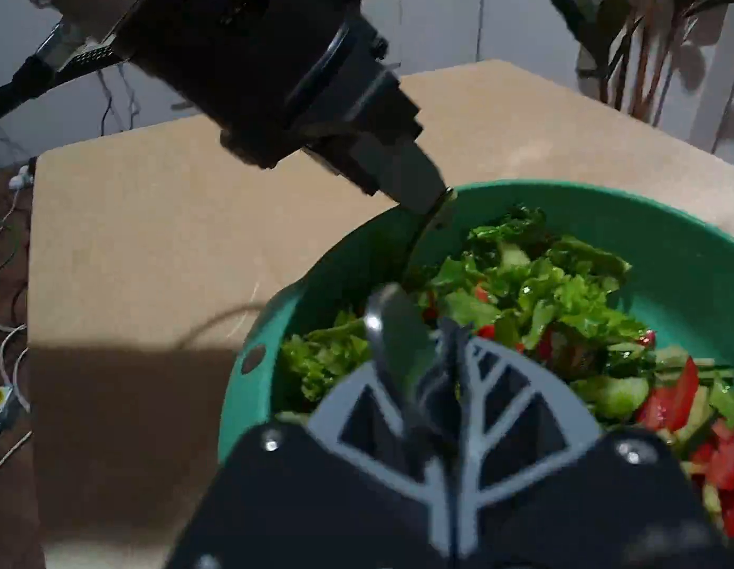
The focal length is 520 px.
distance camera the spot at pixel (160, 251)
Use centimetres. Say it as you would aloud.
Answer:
thirty-nine centimetres
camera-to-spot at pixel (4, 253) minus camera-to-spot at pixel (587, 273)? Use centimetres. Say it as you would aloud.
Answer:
one hundred thirty-eight centimetres
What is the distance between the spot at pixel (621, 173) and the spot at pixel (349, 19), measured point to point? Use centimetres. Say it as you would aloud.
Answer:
thirty-six centimetres
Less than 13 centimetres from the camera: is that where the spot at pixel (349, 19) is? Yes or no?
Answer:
no
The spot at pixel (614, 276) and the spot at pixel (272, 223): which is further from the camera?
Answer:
the spot at pixel (272, 223)
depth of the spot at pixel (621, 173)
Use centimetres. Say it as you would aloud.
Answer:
forty-four centimetres
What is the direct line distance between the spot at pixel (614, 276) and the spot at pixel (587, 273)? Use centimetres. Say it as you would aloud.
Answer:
two centimetres
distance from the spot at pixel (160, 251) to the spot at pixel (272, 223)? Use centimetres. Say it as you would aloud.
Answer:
eight centimetres
